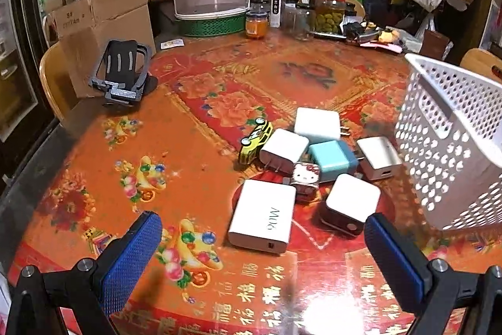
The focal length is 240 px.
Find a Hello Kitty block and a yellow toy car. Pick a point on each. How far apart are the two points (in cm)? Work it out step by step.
Hello Kitty block: at (305, 176), depth ≈ 22.9 cm
Yellow toy car: at (255, 146), depth ≈ 26.3 cm
Gap in the image plane ≈ 5.7 cm
Depth gap = 26.3 − 22.9 = 3.4 cm
Straight-line distance = √(gap in the image plane² + depth gap²) = √(5.7² + 3.4²) = 6.6 cm
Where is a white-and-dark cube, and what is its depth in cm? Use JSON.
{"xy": [352, 203], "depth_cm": 20.3}
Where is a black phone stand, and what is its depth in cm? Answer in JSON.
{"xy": [124, 72], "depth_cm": 34.7}
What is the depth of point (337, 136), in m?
0.274
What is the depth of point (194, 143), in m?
0.308
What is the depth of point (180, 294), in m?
0.167
